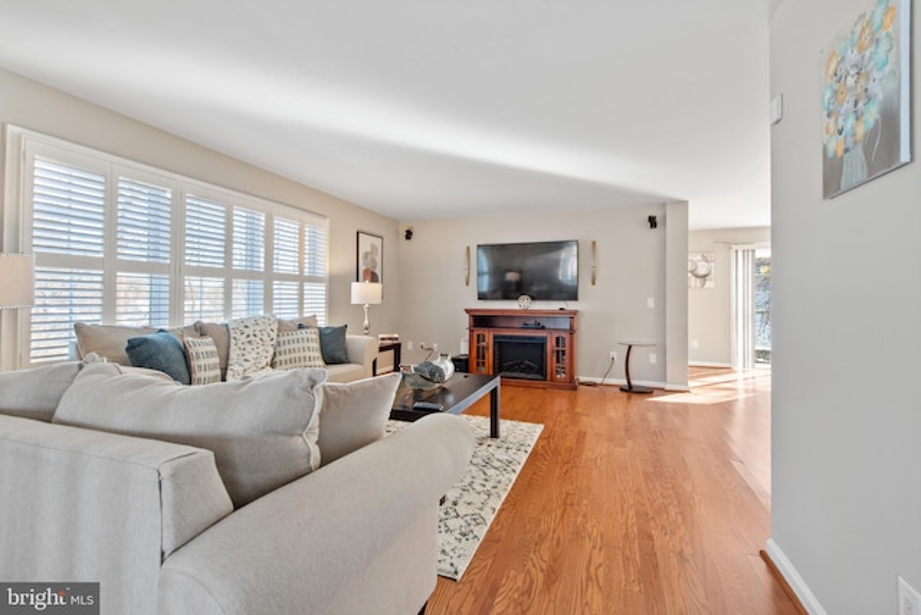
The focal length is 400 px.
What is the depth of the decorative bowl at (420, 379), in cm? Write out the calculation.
Opposite edges: (402, 369), (440, 386)
Actual span: about 26.6 cm
Span in the image = sqrt((440 - 402)^2 + (386 - 369)^2) = 42 px
Distance = focal length * actual span / span in the image = 400 * 26.6 / 42 = 253.3 cm
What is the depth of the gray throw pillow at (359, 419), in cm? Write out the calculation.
Opposite edges: (328, 382), (327, 464)
Actual span: about 21.5 cm
Span in the image = sqrt((328 - 327)^2 + (464 - 382)^2) = 82 px
Distance = focal length * actual span / span in the image = 400 * 21.5 / 82 = 104.9 cm
